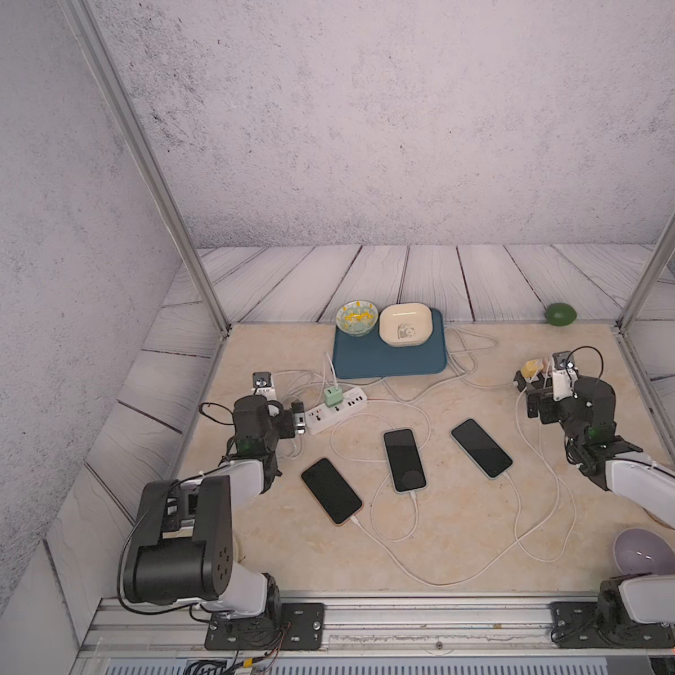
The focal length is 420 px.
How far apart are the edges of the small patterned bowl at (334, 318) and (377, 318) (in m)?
0.119
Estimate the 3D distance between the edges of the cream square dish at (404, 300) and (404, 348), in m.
0.146
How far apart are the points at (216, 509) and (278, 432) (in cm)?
35.5
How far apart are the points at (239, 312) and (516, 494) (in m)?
0.900
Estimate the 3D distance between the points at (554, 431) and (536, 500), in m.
0.198
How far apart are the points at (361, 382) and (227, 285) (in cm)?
46.6
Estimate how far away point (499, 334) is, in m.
1.218
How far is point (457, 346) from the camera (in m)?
1.184
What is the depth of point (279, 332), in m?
1.237
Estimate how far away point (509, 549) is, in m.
0.830
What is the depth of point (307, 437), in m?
1.000
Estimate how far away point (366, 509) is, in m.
0.888
